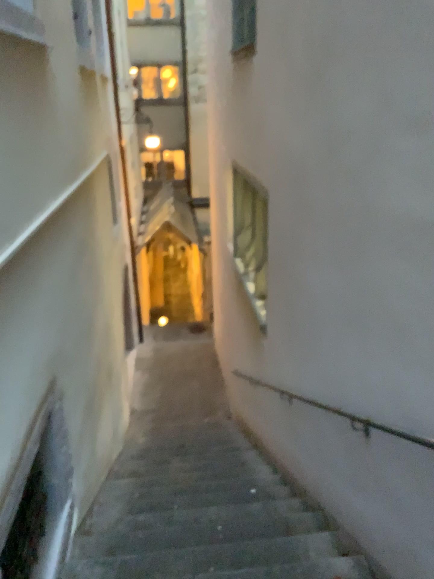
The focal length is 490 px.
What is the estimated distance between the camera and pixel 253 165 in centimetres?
478

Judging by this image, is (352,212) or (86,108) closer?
(352,212)

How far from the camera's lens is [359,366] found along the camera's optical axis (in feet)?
8.07

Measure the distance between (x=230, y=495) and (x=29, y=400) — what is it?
2.14m

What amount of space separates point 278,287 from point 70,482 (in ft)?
6.80

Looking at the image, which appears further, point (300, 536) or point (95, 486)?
point (95, 486)

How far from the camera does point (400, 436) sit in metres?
2.05

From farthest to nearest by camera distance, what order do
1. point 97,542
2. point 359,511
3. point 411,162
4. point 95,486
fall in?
point 95,486
point 97,542
point 359,511
point 411,162

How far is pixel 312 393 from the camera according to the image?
3.35 meters

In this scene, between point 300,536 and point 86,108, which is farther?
point 86,108

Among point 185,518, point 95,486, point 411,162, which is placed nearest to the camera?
point 411,162

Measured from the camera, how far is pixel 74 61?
159 inches

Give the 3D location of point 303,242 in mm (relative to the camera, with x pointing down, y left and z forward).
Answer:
(-278, -587, 3312)

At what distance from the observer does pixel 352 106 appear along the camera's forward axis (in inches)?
90.4

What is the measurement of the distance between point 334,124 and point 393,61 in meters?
0.68

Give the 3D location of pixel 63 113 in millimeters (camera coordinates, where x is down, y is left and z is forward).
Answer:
(-1185, 1065, 3418)

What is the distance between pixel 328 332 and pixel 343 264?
525mm

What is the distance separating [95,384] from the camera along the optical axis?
4.09 metres

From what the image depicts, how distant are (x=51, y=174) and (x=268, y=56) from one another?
1.98 meters

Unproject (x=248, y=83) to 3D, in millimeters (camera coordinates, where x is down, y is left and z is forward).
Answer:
(-1876, -307, 4613)

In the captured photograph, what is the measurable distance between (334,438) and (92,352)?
83.1 inches

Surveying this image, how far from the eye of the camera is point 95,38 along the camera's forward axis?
4.97 meters

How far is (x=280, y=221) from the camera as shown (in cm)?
382
